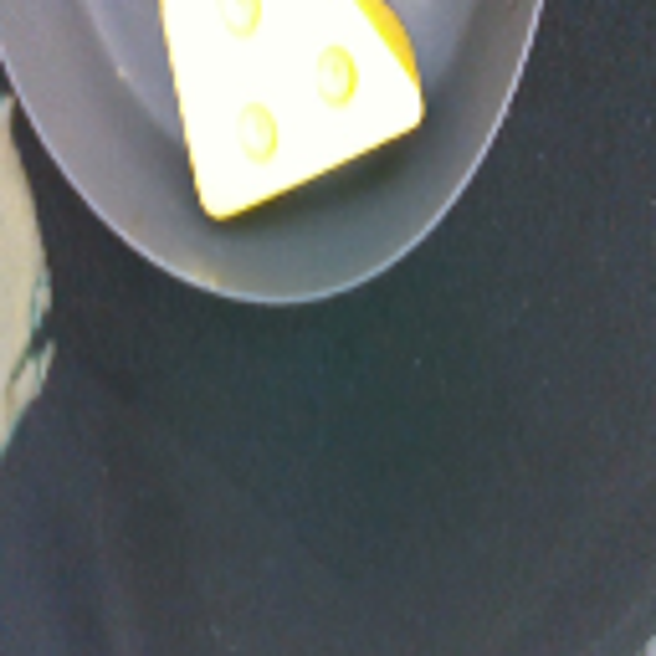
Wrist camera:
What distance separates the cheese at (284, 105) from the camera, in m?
Approximately 0.142m
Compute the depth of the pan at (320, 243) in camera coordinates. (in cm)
Approximately 15.3cm
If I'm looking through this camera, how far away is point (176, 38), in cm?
Approximately 13.6cm
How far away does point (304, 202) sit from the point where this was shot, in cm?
Approximately 15.9cm
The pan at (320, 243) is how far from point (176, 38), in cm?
Approximately 4.7cm
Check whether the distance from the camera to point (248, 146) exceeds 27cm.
No
